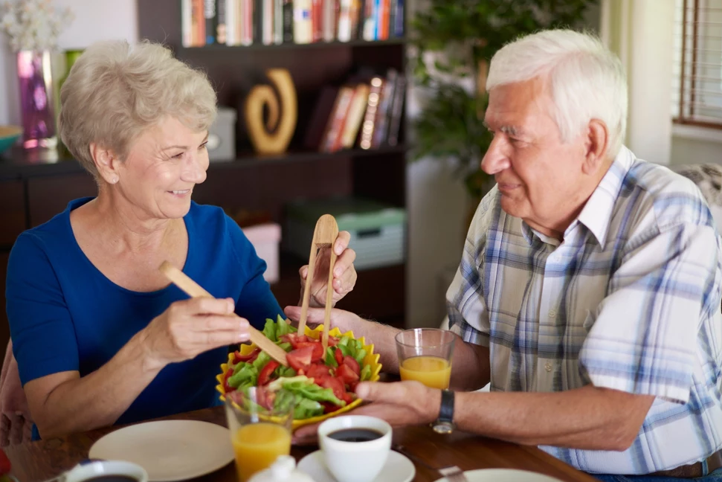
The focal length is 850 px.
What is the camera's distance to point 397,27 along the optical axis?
3.68 m

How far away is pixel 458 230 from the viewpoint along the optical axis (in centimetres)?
433

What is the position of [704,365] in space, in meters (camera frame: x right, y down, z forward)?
(0.62, 0.22, 1.53)

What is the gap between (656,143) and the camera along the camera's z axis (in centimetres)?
321

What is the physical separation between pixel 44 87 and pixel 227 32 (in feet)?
2.34

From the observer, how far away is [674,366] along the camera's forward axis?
52.9 inches

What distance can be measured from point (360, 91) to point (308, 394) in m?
2.45

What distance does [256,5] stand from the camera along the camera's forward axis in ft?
11.0

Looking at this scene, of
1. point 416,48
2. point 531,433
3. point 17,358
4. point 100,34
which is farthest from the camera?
point 416,48

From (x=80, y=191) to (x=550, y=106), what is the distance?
2052 mm

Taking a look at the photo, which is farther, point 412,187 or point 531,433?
point 412,187

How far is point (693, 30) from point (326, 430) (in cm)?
275

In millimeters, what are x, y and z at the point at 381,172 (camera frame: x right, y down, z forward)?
(92, -313, 3912)

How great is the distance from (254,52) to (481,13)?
98 cm

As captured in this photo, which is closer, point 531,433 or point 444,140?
point 531,433

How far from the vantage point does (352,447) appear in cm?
114

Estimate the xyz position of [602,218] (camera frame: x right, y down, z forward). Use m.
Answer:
(0.43, -0.04, 1.51)

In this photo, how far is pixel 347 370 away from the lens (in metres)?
1.39

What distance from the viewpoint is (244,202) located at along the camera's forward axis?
383 centimetres

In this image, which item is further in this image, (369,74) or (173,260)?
(369,74)

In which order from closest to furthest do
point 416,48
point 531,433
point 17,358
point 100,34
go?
1. point 531,433
2. point 17,358
3. point 100,34
4. point 416,48

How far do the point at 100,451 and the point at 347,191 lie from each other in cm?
285

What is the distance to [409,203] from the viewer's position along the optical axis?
419cm
